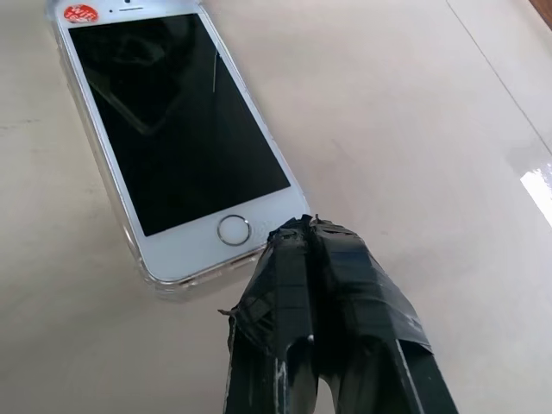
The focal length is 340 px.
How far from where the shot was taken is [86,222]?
0.365 feet

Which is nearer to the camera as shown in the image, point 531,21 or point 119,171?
point 119,171

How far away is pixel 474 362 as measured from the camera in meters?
0.13

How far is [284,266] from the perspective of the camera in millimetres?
66

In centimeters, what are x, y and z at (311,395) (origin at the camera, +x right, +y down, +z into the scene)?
(0.7, 3.5, 6.2)

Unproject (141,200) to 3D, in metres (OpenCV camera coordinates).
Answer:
(-0.042, -0.002, 0.110)

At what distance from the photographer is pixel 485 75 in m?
0.20

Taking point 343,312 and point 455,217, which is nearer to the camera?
point 343,312

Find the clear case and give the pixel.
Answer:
[143,258]

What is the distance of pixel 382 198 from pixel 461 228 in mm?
41

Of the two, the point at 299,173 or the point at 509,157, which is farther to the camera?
the point at 509,157

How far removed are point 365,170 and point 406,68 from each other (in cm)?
7.6

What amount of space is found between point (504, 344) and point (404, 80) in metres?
0.13

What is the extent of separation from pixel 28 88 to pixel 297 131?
10.2cm

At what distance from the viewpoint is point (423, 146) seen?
164mm

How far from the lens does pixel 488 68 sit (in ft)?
0.67

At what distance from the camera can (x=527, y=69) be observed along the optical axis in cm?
21.4

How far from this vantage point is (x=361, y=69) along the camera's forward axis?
0.559ft
